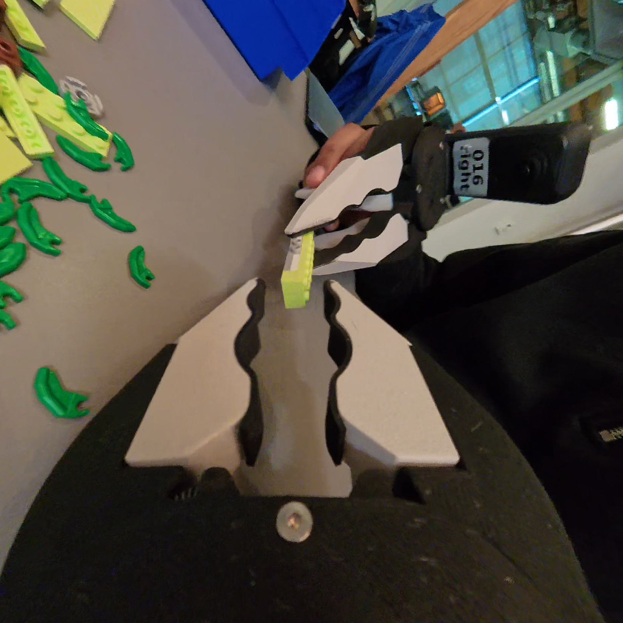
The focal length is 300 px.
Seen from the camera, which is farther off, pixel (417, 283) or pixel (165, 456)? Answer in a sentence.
Comparing pixel (417, 283) with pixel (165, 456), the object at greater depth is pixel (417, 283).
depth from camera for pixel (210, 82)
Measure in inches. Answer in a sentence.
The distance from the camera to pixel (210, 82) is 9.4 in.
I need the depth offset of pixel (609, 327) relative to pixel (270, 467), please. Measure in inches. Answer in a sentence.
Measured from the camera, pixel (609, 327) sits behind pixel (270, 467) by 3.4 in.
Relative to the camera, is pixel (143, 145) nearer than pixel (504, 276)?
yes
